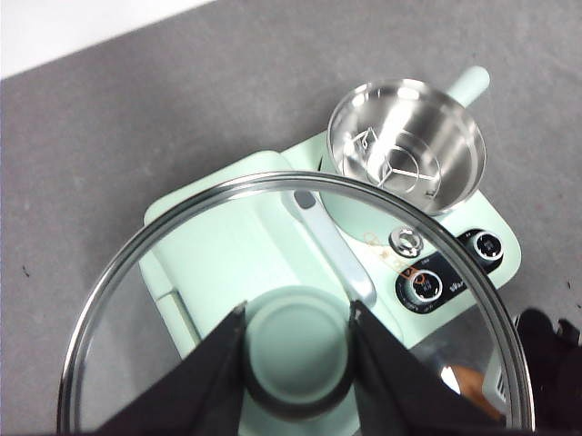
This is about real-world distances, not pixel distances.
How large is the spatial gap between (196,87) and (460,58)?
402 millimetres

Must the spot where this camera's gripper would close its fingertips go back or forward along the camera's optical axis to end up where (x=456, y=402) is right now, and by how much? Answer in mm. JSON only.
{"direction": "back", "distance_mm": 51}

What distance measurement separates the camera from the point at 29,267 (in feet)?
1.544

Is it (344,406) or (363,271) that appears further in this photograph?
(363,271)

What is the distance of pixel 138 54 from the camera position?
23.51 inches

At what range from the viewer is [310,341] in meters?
0.108

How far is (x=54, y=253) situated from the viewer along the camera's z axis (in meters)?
0.479

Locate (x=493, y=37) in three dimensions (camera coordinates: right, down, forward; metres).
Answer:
(0.312, -0.289, 0.662)

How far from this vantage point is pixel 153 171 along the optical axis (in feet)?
1.733

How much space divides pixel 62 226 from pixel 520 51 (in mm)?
707

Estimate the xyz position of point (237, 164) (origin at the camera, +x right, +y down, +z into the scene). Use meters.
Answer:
(-0.065, -0.058, 0.444)

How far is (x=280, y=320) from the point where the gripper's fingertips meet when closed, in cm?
1.5

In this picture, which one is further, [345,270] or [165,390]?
[345,270]

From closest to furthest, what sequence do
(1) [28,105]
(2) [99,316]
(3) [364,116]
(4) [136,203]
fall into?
1. (2) [99,316]
2. (3) [364,116]
3. (4) [136,203]
4. (1) [28,105]

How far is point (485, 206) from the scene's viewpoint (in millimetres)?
482

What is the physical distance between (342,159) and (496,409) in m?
0.260

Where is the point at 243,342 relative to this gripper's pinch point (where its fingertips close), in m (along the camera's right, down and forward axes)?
(-0.015, 0.003, -0.014)

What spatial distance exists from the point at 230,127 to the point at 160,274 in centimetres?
24.4

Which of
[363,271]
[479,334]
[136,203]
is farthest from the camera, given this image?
[136,203]

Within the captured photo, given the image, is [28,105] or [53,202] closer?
[53,202]

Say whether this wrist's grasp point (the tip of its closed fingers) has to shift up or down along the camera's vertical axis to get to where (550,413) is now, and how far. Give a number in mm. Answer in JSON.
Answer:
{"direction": "down", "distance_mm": 103}

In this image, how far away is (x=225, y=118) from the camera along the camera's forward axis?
0.567 meters

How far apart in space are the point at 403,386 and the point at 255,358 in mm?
42

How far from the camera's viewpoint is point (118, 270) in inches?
6.07

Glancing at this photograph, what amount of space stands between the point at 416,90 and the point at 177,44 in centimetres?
37.2

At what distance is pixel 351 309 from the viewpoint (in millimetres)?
115

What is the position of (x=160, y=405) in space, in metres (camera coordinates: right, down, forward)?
(-0.024, 0.033, 0.074)
